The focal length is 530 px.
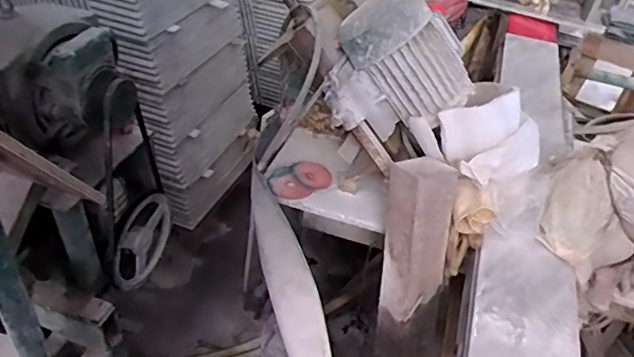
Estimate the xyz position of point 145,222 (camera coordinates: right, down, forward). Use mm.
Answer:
(-326, 84, 1006)

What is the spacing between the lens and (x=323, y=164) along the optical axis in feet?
3.769

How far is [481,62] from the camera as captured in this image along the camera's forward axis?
5.966 ft

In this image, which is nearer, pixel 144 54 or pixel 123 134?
pixel 123 134

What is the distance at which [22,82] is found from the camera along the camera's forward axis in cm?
72.8

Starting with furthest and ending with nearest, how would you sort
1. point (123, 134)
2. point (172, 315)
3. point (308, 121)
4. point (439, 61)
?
point (172, 315) → point (308, 121) → point (123, 134) → point (439, 61)

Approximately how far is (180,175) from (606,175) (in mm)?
971

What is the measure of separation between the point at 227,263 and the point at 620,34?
1.498 metres

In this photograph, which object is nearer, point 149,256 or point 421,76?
point 421,76

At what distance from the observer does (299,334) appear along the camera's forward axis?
836 millimetres

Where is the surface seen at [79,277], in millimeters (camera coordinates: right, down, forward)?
(-425, 177, 951)

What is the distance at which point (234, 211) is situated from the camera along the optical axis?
1716mm

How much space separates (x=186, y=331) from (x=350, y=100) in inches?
34.69

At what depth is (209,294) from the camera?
1560 millimetres

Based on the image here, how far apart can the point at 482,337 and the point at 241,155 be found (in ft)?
3.184

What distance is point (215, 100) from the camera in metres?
1.422

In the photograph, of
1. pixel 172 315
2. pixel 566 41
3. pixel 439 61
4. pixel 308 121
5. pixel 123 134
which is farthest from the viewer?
pixel 566 41

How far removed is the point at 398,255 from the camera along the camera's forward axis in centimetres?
90.8

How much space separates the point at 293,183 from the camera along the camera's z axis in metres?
1.054

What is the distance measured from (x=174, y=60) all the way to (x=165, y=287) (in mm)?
668

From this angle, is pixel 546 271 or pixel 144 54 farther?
pixel 144 54

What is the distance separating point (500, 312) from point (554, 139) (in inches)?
19.81

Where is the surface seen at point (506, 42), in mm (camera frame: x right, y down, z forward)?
(521, -372, 1461)
